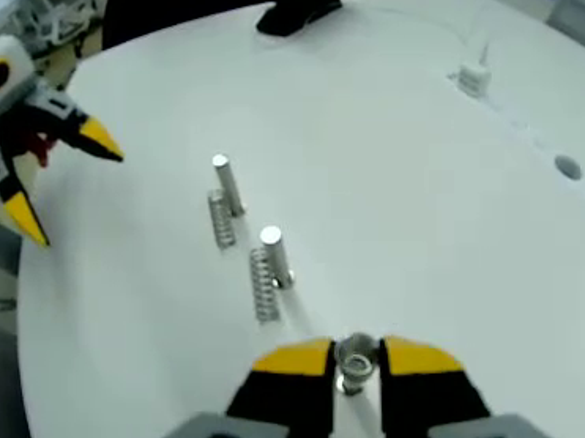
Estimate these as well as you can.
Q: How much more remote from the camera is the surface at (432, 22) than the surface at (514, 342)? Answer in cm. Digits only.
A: 36
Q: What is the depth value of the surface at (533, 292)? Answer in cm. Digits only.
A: 20
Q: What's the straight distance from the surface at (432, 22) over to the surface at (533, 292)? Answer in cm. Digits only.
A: 58
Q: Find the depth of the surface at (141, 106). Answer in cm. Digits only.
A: 41
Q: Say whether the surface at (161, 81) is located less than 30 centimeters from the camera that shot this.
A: Nope
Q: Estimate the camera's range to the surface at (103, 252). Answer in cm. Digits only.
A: 27
